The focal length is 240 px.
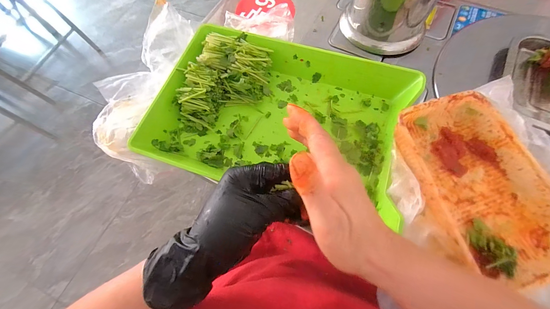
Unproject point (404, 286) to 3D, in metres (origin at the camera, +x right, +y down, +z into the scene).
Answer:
(0.096, 0.099, 0.175)

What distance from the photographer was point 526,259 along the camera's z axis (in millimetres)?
272

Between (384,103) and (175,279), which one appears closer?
(175,279)

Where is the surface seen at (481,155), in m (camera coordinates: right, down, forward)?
(0.281, 0.002, 0.320)

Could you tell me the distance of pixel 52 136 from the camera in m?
1.075

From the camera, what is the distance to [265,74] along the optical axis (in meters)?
0.356

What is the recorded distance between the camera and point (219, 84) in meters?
0.348

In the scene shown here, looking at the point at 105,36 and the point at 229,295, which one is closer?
the point at 229,295

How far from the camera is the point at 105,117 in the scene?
324mm

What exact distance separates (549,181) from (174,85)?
0.485 meters

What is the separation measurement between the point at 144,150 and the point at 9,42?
5.419ft

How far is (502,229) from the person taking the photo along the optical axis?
28.6cm

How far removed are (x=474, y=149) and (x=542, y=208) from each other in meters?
0.094

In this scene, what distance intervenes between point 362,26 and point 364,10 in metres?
0.026

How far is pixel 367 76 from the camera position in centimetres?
35.8

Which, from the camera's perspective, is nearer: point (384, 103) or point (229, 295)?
point (229, 295)

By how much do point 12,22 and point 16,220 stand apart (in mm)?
1013

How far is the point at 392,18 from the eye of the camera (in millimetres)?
369

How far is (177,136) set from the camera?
0.355m

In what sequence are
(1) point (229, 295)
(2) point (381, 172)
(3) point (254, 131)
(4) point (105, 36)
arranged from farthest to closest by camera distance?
(4) point (105, 36) > (3) point (254, 131) > (2) point (381, 172) > (1) point (229, 295)

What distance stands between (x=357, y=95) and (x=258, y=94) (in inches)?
6.07

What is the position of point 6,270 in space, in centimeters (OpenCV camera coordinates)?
(-99.9, 43.2, 87.7)

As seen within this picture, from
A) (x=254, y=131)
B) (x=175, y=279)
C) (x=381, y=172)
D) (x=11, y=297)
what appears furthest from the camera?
(x=11, y=297)
